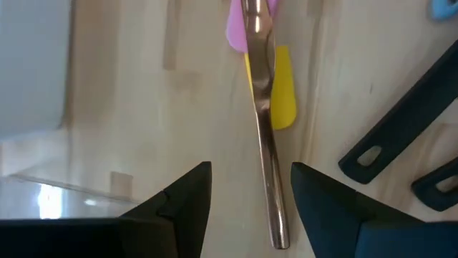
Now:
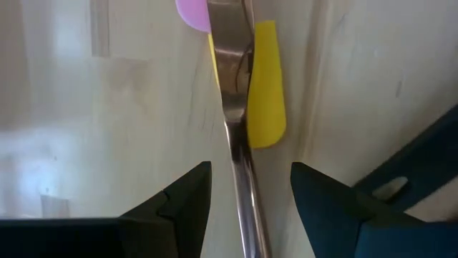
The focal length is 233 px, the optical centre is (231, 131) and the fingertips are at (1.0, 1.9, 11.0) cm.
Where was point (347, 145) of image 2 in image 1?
[339, 126]
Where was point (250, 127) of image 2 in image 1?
[273, 114]
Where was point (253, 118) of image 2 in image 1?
[275, 107]
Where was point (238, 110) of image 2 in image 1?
[264, 101]
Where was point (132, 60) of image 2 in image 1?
[190, 71]
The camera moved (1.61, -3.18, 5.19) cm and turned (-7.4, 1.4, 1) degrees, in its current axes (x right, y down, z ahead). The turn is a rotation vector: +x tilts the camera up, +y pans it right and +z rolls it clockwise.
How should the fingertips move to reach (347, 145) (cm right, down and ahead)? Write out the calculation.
In image 1: (339, 126)
Lens distortion: small
With the camera's turn undone = (339, 126) rotated by (7.4, -1.4, -1) degrees = (333, 94)
Parallax in y = 94 - 145 = -51 px
Pixels from centre = 94 - 131 = -37 px
Depth = (focal length * move down - pixels from centre * move ahead) / parallax = (233 * (-3.18) - (-37) * 5.19) / (-51) = (-740.94 - (-192.03)) / (-51) = -548.91 / (-51) = 10.8 cm
Right of the camera = (x - centre x) * depth / focal length = (347 - 231) * 10.8 / 233 = 5.4 cm
Down from the camera = (y - centre y) * depth / focal length = (145 - 131) * 10.8 / 233 = 0.6 cm
Offset = (right, down, depth) - fingertips = (5.4, 0.6, 10.8) - (1.0, 1.9, 11.0) = (4.4, -1.3, -0.2) cm
Between the fingers? maybe
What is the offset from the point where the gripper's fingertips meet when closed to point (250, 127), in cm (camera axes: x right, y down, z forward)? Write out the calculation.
In image 1: (273, 114)
Lens distortion: small
With the camera's turn undone = (273, 114) rotated by (7.4, -1.4, -1) degrees = (267, 83)
Parallax in y = 83 - 127 = -44 px
Pixels from centre = 83 - 131 = -48 px
Depth = (focal length * move down - pixels from centre * move ahead) / parallax = (233 * (-3.18) - (-48) * 5.19) / (-44) = (-740.94 - (-249.12)) / (-44) = -491.82 / (-44) = 11.2 cm
Right of the camera = (x - centre x) * depth / focal length = (250 - 231) * 11.2 / 233 = 0.9 cm
Down from the camera = (y - centre y) * depth / focal length = (127 - 131) * 11.2 / 233 = -0.2 cm
Offset = (right, down, depth) - fingertips = (0.9, -0.2, 11.2) - (1.0, 1.9, 11.0) = (-0.1, -2.1, 0.2) cm
Between the fingers? no
